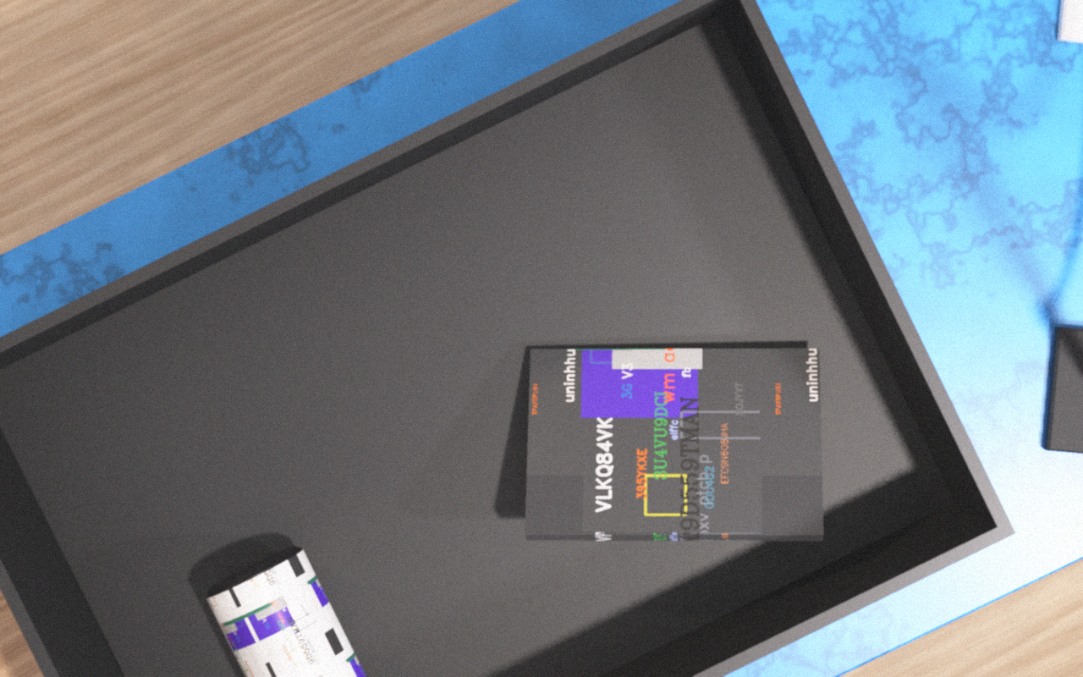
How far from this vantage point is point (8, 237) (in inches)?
96.58

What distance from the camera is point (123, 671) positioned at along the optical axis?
69.24 inches

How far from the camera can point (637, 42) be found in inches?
63.92

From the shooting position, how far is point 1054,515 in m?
1.76

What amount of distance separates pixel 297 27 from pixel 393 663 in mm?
883

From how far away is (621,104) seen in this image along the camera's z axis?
5.729 feet

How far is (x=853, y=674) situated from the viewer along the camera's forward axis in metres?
2.46

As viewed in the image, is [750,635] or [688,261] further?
[688,261]

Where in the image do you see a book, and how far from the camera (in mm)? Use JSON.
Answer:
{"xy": [674, 445], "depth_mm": 1702}

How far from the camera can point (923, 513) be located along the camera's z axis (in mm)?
1754

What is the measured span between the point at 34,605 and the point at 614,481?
1.299 feet

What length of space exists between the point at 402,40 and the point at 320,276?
0.74 metres

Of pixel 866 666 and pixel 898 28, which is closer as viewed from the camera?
pixel 898 28

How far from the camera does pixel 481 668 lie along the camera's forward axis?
69.22 inches

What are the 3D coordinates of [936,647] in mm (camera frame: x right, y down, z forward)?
(392, 307, 2464)

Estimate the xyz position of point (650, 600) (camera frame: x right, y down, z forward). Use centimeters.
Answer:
(7.7, 18.6, 175.7)

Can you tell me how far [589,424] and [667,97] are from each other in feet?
0.78

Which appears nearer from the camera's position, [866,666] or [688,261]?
[688,261]
